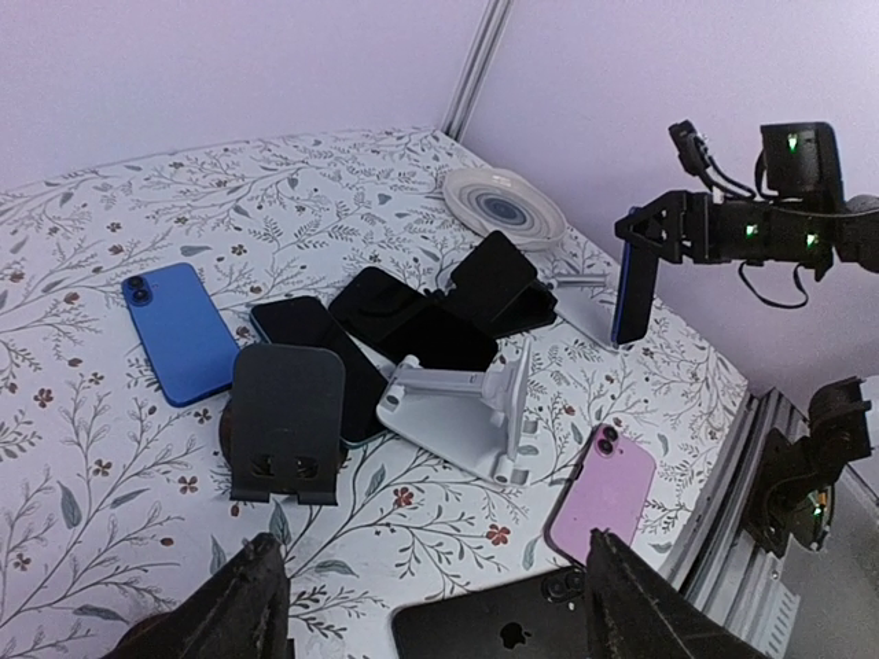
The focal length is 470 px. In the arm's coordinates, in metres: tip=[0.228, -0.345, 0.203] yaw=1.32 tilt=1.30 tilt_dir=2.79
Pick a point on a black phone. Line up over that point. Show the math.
Black phone: pixel (398, 321)
Where the gripper would land: (324, 652)
Gap right in the image ≈ 0.025 m
Gap up in the image ≈ 0.271 m
Image right, in the arm's axes = (cos(yaw), sin(yaw)) = (cos(1.32), sin(1.32)) = (0.248, 0.969)
Image up, in the arm's axes = (-sin(yaw), cos(yaw)) = (-0.969, 0.248)
Move = gap right × image right + gap up × image up = 0.025 × (0.248, 0.969) + 0.271 × (-0.969, 0.248) = (-0.256, 0.091) m
Target = tip + move = (0.228, -0.345) + (-0.256, 0.091) = (-0.028, -0.254) m
Distance to move = √((-0.256)² + 0.091²) = 0.272 m
Lined up before the move (within 0.02 m)? 0.272 ≥ 0.02, so no
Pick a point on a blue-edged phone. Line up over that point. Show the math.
Blue-edged phone: pixel (190, 346)
Where the gripper would land: (324, 652)
Gap right in the image ≈ -0.138 m
Gap up in the image ≈ 0.198 m
Image right, in the arm's axes = (cos(yaw), sin(yaw)) = (cos(1.32), sin(1.32)) = (0.248, 0.969)
Image up, in the arm's axes = (-sin(yaw), cos(yaw)) = (-0.969, 0.248)
Move = gap right × image right + gap up × image up = -0.138 × (0.248, 0.969) + 0.198 × (-0.969, 0.248) = (-0.226, -0.085) m
Target = tip + move = (0.228, -0.345) + (-0.226, -0.085) = (0.002, -0.430) m
Distance to move = √((-0.226)² + (-0.085)²) = 0.241 m
Lined up before the move (within 0.02 m)? 0.241 ≥ 0.02, so no
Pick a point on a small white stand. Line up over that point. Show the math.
Small white stand: pixel (462, 415)
Where the gripper would land: (324, 652)
Gap right in the image ≈ 0.084 m
Gap up in the image ≈ 0.189 m
Image right, in the arm's axes = (cos(yaw), sin(yaw)) = (cos(1.32), sin(1.32)) = (0.248, 0.969)
Image up, in the arm's axes = (-sin(yaw), cos(yaw)) = (-0.969, 0.248)
Move = gap right × image right + gap up × image up = 0.084 × (0.248, 0.969) + 0.189 × (-0.969, 0.248) = (-0.162, 0.128) m
Target = tip + move = (0.228, -0.345) + (-0.162, 0.128) = (0.066, -0.217) m
Distance to move = √((-0.162)² + 0.128²) = 0.206 m
Lined up before the move (within 0.02 m)? 0.206 ≥ 0.02, so no
